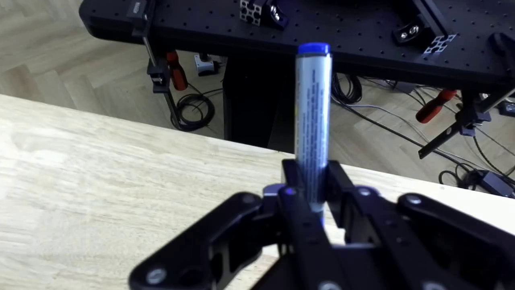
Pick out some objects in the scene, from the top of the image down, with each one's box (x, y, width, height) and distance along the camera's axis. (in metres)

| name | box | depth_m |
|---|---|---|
| black perforated table | [80, 0, 435, 92] | 0.462 |
| black metal clamp | [126, 0, 62, 130] | 0.421 |
| coiled black cable | [331, 73, 32, 31] | 1.338 |
| coiled black cable | [171, 84, 51, 48] | 1.246 |
| coiled black cable | [438, 163, 46, 28] | 1.190 |
| black power adapter | [478, 170, 36, 28] | 1.152 |

